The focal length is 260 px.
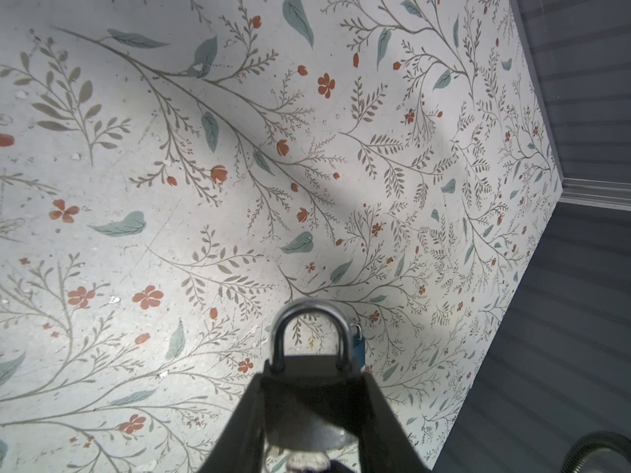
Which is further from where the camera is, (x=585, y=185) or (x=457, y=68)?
(x=585, y=185)

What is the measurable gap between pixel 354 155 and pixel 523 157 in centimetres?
36.3

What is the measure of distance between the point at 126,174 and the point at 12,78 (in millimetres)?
58

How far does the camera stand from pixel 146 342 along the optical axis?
0.187 metres

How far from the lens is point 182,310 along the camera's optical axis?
195 mm

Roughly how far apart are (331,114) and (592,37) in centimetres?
40.4

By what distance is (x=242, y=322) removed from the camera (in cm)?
22.6

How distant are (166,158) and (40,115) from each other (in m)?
0.058

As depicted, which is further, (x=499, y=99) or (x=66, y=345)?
(x=499, y=99)

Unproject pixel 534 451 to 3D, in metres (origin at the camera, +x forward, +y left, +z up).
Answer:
(0.515, -0.419, -0.384)

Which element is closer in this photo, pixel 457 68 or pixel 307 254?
pixel 307 254

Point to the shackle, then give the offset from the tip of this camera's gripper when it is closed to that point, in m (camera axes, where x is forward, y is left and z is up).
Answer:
(308, 304), offset (-0.010, -0.001, 0.031)

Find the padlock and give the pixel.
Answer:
[312,393]

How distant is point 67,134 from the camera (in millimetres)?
139

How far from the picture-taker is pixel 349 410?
88mm

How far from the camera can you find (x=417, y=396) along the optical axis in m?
0.443

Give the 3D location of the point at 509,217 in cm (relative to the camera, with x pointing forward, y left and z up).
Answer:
(46.8, -33.6, 3.0)

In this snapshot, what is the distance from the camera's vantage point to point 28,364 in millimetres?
153

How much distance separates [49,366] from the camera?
15.9cm
